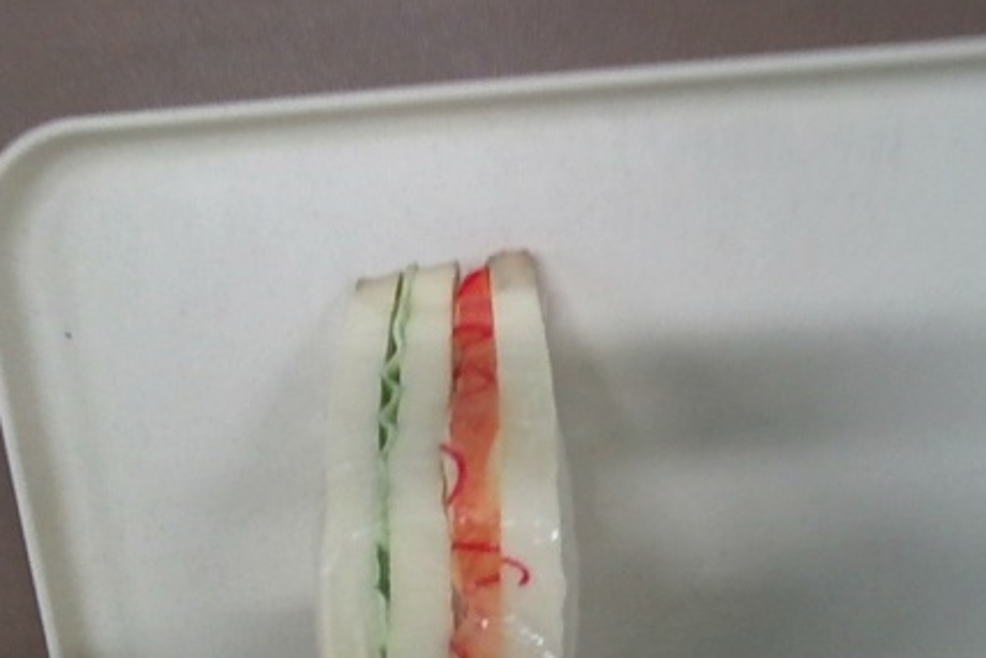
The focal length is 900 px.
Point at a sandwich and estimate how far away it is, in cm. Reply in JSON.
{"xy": [446, 608], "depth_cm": 16.6}
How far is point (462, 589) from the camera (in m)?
0.17
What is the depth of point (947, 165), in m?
0.22
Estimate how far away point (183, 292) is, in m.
0.23
